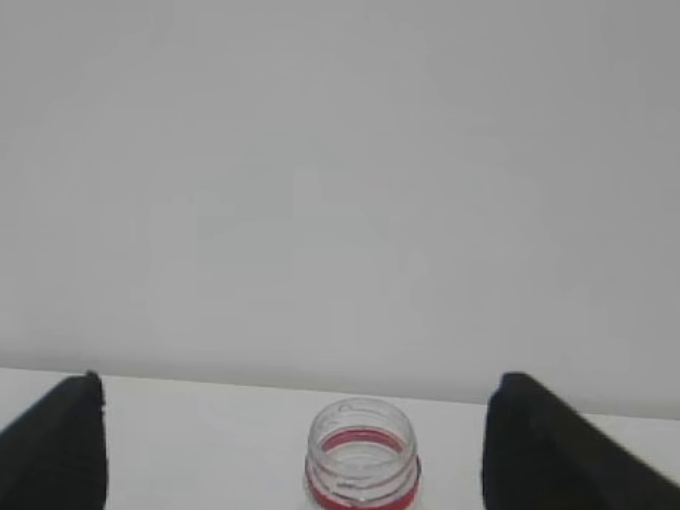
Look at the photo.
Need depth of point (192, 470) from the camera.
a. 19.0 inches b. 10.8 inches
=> a
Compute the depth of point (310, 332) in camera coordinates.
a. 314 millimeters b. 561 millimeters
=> b
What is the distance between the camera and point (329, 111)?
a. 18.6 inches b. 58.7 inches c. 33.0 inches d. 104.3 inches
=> a
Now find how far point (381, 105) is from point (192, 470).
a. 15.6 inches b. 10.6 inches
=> b
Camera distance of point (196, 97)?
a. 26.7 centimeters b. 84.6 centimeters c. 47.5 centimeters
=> c
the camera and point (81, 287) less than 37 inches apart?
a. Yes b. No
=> a
